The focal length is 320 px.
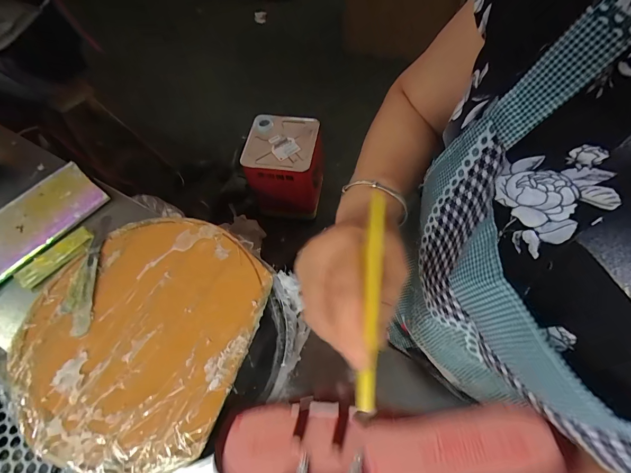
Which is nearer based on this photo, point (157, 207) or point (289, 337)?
point (289, 337)

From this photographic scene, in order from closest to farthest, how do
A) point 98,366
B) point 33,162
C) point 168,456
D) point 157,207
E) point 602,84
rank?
point 602,84 < point 168,456 < point 98,366 < point 33,162 < point 157,207

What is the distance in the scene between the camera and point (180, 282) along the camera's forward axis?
0.35m

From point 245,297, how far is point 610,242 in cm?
28.8

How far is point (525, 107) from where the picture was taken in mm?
182

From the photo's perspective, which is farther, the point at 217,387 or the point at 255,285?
the point at 255,285

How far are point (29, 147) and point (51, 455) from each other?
0.53 meters

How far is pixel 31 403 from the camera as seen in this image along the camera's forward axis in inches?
11.58

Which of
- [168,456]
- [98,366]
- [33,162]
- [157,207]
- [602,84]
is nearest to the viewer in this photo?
[602,84]

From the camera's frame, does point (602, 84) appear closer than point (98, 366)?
Yes

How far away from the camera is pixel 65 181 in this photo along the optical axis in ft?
1.64

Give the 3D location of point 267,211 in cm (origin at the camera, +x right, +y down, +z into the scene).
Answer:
(-19.4, -10.0, 131.4)

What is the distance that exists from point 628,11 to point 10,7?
124.3cm

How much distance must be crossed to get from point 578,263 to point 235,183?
136.9cm

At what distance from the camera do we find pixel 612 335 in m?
0.17

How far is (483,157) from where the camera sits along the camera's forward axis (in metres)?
0.21

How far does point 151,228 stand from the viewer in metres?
0.38

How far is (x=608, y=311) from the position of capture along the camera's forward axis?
0.552 feet

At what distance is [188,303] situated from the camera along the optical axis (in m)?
0.34

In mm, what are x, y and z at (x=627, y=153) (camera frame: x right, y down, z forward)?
(153, -41, 158)

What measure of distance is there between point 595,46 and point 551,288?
4.85 inches

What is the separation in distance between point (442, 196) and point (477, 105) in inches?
2.56

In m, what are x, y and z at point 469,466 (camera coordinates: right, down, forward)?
(0.093, 0.139, 0.196)
